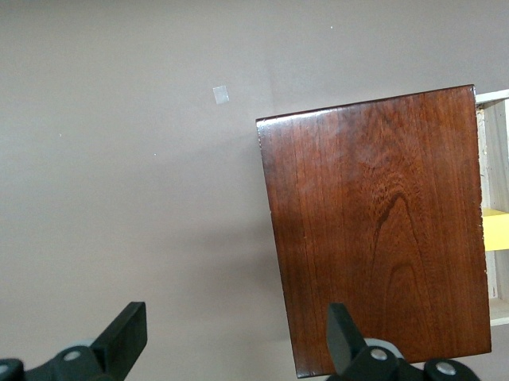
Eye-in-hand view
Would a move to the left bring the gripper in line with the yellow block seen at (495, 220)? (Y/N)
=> N
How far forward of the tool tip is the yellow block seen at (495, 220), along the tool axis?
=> 250 millimeters
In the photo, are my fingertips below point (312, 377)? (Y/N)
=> N
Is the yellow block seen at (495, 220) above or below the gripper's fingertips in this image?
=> above
